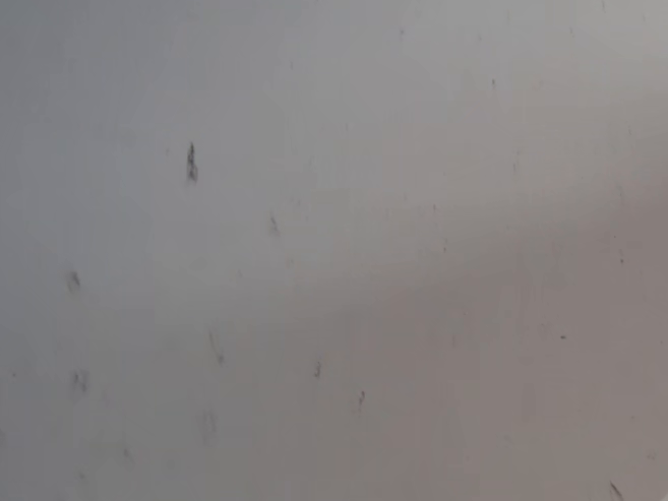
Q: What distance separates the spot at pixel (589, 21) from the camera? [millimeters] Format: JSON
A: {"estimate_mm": 322}
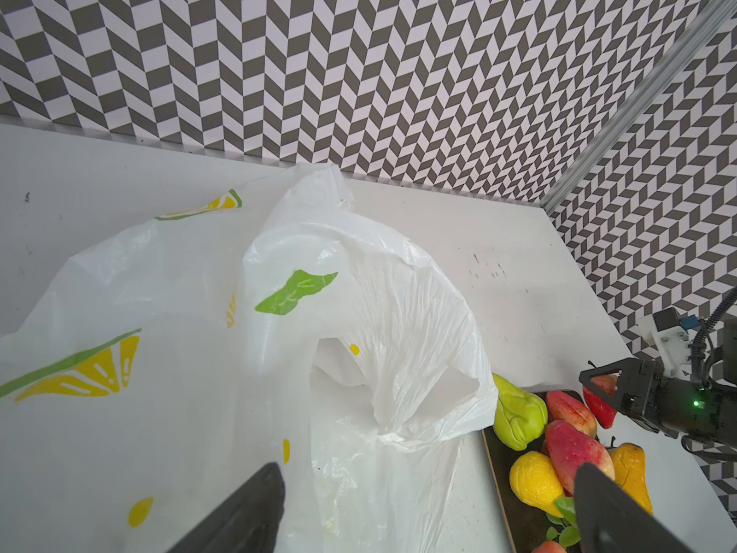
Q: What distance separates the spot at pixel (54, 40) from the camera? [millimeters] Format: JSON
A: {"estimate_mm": 382}
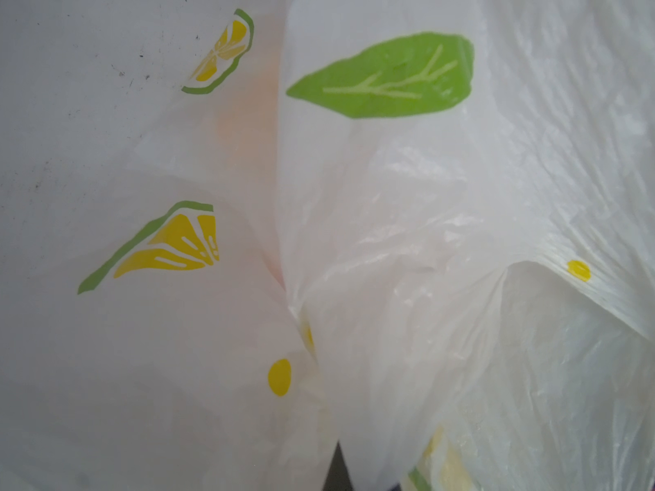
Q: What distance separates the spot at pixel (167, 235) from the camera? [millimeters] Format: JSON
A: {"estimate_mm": 188}
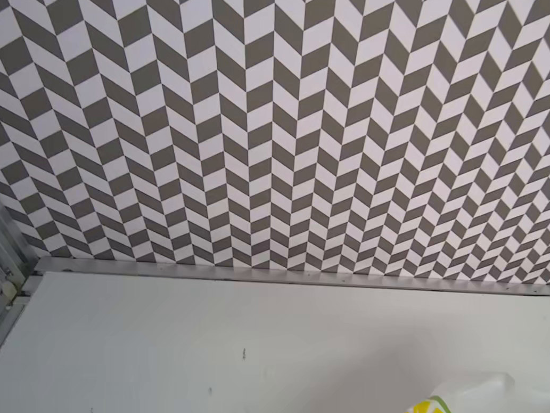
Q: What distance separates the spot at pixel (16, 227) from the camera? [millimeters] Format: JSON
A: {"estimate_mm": 486}
